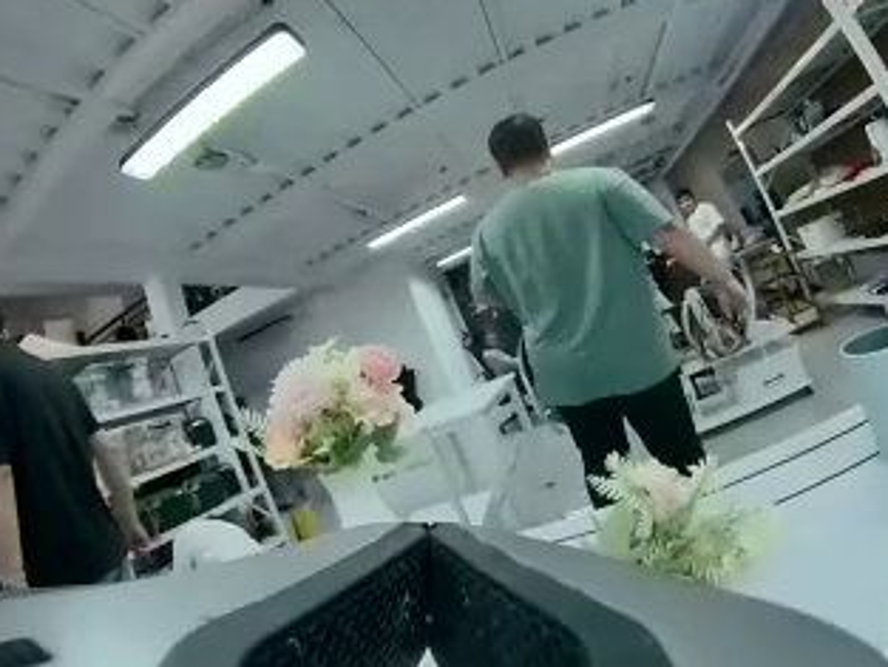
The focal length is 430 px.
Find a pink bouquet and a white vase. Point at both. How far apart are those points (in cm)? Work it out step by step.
Pink bouquet: at (341, 412), depth ≈ 38.9 cm
White vase: at (353, 492), depth ≈ 43.3 cm
Difference across the image ≈ 9.7 cm
Depth difference = 43.3 − 38.9 = 4.4 cm
Distance = √(difference across the image² + depth difference²) = √(9.7² + 4.4²) = 10.7 cm
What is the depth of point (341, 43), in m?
2.26
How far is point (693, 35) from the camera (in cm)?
321.6
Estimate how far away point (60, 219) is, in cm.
249.2
